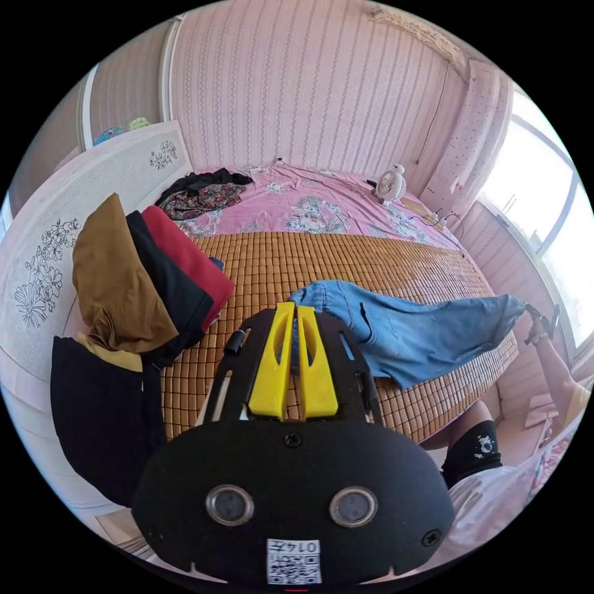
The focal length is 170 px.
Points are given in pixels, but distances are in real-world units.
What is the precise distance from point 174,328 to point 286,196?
112.9 cm

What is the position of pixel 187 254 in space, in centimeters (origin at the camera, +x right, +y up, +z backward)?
(-32.8, 14.2, -44.0)

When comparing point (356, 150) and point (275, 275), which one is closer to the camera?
point (275, 275)

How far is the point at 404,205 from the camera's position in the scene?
1.36 meters

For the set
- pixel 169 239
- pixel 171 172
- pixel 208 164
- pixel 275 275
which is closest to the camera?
pixel 169 239

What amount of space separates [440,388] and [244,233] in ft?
3.59

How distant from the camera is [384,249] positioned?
0.88m

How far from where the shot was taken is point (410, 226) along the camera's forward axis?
44.22 inches

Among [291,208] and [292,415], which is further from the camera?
[291,208]

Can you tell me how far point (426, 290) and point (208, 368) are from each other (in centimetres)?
99.9

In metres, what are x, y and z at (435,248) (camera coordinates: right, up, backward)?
(1.001, 0.400, -1.013)

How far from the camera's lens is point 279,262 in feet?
2.35

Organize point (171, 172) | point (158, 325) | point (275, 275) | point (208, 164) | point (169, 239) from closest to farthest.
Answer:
point (158, 325) → point (169, 239) → point (275, 275) → point (171, 172) → point (208, 164)

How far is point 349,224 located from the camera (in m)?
0.97

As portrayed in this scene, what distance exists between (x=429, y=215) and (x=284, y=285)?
1.70 meters

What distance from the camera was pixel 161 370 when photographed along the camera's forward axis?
0.42 meters

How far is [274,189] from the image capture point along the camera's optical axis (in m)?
1.14

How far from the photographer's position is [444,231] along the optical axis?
4.028 feet

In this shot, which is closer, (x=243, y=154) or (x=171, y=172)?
(x=171, y=172)

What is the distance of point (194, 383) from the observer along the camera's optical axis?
0.42 meters

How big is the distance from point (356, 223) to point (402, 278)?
18.21 inches

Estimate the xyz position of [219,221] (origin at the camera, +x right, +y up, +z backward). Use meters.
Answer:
(-0.445, 0.450, -0.850)

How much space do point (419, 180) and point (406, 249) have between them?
1911mm
